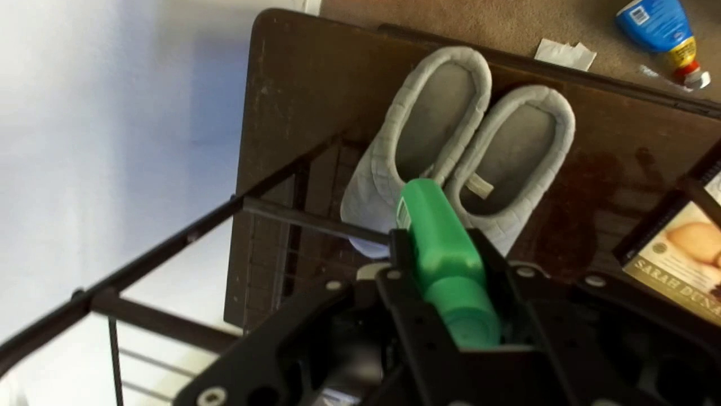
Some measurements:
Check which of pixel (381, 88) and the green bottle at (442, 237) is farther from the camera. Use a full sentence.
Looking at pixel (381, 88) and the green bottle at (442, 237), the one further back is pixel (381, 88).

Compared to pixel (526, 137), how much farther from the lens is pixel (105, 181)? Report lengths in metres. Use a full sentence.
Along the optical axis, pixel (105, 181) lies beyond pixel (526, 137) by 0.254 m.

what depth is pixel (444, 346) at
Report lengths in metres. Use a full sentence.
Pixel (444, 346) appears at a camera distance of 0.088 m.

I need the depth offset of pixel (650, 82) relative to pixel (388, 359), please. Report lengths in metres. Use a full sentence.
Compared with pixel (388, 359), pixel (650, 82) is farther from the lens by 0.960 m.

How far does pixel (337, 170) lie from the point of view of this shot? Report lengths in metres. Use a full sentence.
Pixel (337, 170) sits 0.511 m from the camera.

